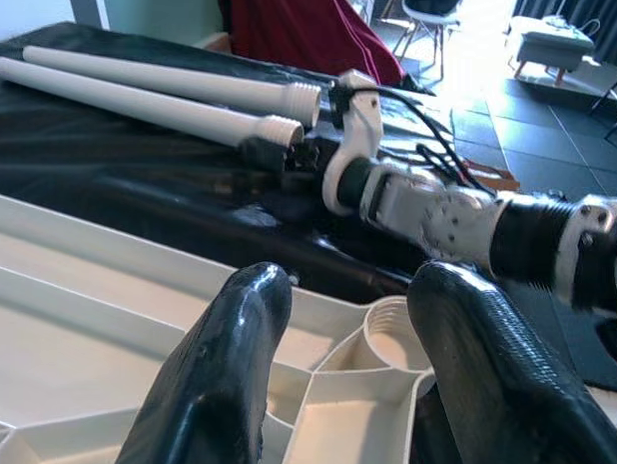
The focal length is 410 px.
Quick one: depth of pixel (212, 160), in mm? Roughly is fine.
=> 416
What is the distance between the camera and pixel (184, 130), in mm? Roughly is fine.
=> 448
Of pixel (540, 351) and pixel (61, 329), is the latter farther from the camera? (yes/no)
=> yes
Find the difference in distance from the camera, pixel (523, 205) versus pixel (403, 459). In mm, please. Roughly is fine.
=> 69
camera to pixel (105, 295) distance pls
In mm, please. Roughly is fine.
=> 285
